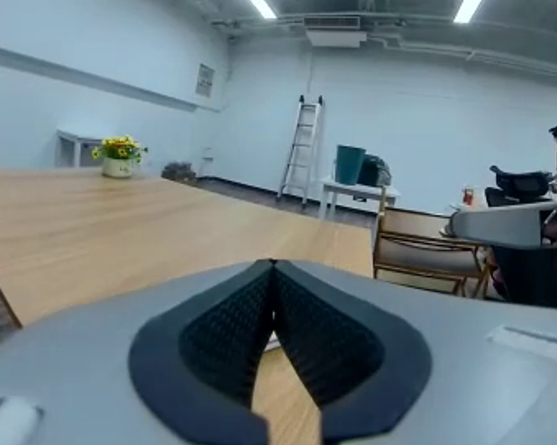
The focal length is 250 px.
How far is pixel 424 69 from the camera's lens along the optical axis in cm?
314.4

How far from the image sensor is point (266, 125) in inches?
165.31

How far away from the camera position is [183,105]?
361.2cm

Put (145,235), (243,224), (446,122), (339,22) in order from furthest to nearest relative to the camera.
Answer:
(446,122) > (339,22) > (243,224) > (145,235)

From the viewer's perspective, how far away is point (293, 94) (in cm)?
392.6

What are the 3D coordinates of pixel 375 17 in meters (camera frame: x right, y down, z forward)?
(1.475, -2.830, 2.590)

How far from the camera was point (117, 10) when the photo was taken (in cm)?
186.8

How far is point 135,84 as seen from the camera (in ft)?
8.618

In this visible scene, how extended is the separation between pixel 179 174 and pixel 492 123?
5.095 meters

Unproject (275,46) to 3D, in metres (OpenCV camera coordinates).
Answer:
(-0.046, -3.246, 3.818)

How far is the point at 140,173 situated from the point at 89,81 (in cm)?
229.6

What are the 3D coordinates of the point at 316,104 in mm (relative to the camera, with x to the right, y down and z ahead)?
(659, -1949, 3783)

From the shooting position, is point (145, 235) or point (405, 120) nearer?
point (145, 235)

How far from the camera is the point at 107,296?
1.025ft

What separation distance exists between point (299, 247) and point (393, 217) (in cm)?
103.8

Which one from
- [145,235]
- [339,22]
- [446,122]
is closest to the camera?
[145,235]

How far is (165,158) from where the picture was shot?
3689 millimetres

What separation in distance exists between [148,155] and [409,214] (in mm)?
3488

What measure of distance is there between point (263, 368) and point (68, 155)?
10.652 feet

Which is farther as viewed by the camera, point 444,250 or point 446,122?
point 446,122

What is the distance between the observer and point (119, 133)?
9.157 ft

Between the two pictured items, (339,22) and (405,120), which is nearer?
(339,22)

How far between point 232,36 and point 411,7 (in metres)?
3.431
